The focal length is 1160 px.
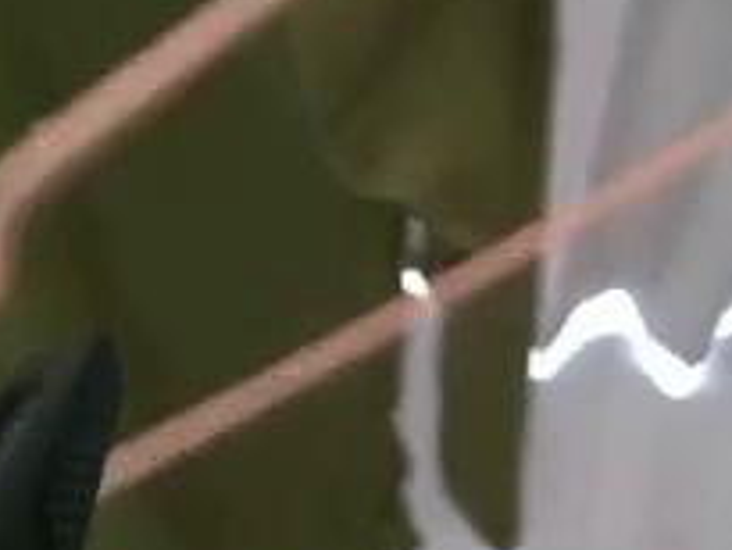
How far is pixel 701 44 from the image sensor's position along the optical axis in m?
1.020

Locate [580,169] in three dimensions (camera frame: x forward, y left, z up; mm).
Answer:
(1176, -222, 107)

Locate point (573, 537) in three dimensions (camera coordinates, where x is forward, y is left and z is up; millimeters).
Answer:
(1213, -226, -284)

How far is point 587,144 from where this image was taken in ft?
3.777

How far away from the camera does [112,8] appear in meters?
0.309

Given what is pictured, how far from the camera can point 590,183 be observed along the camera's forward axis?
1187mm

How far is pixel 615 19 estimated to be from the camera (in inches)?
40.61

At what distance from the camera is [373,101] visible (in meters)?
0.379

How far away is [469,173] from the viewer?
0.404 meters

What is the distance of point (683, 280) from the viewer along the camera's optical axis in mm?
1243

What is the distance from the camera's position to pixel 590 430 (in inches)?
50.79

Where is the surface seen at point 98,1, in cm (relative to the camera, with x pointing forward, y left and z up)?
(30.5, 6.7, 6.8)
